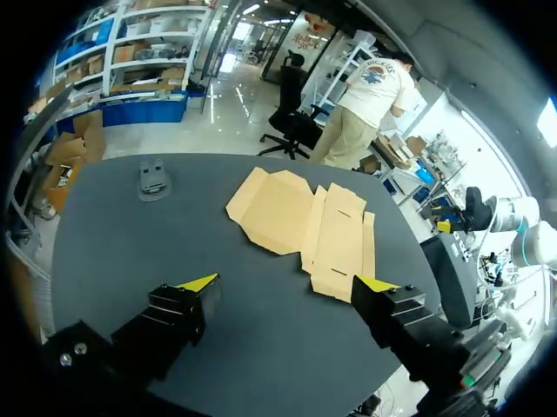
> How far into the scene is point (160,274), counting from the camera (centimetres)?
approximately 23.8 centimetres
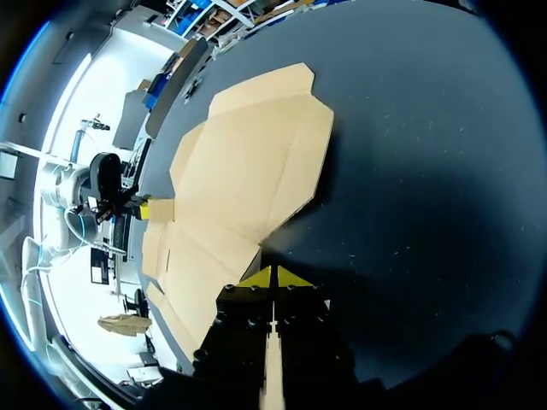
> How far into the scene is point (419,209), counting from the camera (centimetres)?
approximately 7.5 centimetres
